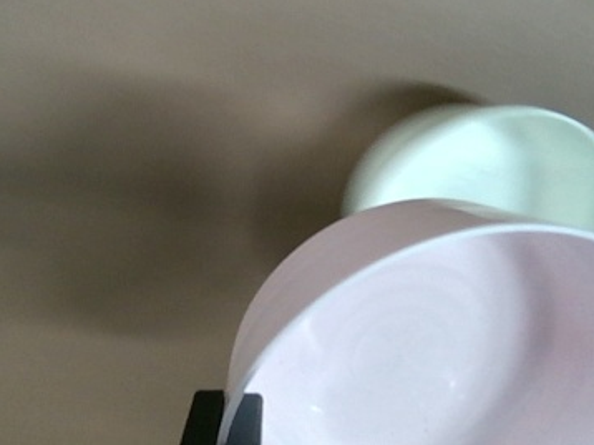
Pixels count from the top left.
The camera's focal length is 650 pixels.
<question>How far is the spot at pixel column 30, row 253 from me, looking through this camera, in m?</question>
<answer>Its depth is about 0.271 m.</answer>
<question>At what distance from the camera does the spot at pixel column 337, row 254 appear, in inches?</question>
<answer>The camera is 5.8 in from the spot at pixel column 337, row 254.</answer>
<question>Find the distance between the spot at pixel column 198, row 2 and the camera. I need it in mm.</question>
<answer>The spot at pixel column 198, row 2 sits about 243 mm away.</answer>
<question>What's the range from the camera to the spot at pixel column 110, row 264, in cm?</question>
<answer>It's 28.0 cm away.</answer>
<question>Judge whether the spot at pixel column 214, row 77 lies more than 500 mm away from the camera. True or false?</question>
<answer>false</answer>
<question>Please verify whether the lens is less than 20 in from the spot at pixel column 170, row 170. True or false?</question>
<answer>true</answer>
